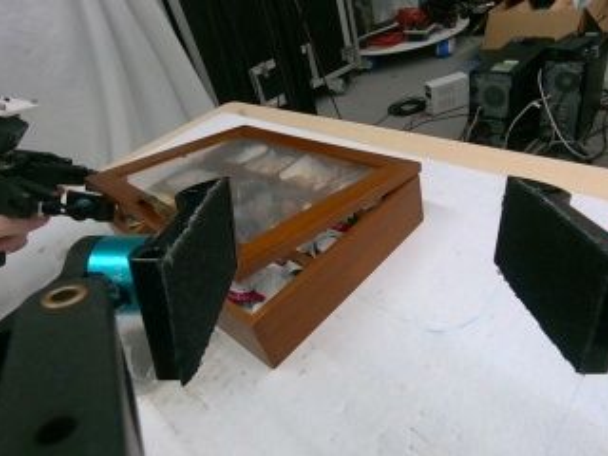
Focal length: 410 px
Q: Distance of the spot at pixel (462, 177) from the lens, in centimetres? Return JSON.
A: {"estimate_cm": 42.5}
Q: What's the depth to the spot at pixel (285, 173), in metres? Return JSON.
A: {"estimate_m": 0.414}
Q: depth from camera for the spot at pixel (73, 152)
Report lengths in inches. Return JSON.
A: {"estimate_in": 68.0}
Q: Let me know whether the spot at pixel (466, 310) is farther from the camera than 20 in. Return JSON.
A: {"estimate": false}
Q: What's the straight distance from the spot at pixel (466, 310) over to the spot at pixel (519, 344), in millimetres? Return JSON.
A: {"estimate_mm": 43}
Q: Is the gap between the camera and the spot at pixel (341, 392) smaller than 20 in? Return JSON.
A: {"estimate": true}
